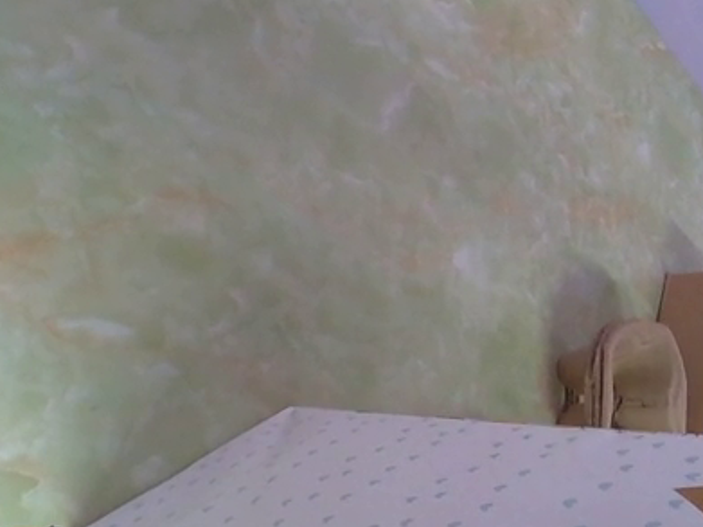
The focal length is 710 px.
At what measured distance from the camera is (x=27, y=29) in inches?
11.30

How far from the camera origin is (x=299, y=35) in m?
0.369

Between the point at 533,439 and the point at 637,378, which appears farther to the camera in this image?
the point at 637,378

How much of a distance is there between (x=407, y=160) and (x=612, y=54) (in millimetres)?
257

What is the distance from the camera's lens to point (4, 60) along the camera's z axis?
11.05 inches

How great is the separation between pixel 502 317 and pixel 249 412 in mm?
188

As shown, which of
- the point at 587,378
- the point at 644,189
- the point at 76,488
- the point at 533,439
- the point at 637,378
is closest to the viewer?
the point at 533,439

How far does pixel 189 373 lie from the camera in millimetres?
311

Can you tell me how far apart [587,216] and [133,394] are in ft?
1.163

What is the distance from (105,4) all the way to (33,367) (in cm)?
15.2

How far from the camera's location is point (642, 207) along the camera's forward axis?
1.860 feet

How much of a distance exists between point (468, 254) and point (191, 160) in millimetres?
182

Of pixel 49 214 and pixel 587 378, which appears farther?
pixel 587 378

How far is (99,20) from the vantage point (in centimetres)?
30.6

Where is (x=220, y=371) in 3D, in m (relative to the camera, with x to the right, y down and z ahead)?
(-0.058, 0.049, 0.320)

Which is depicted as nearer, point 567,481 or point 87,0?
point 567,481

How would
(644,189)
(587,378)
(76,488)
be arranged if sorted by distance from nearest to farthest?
(76,488) < (587,378) < (644,189)

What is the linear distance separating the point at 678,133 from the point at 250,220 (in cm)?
45.0

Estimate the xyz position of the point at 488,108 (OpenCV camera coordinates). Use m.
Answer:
(0.088, -0.099, 0.456)

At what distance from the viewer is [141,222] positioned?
0.306 m

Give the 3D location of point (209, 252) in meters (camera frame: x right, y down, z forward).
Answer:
(-0.063, -0.004, 0.324)

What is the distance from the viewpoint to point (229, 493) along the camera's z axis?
263mm

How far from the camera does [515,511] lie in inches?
7.34
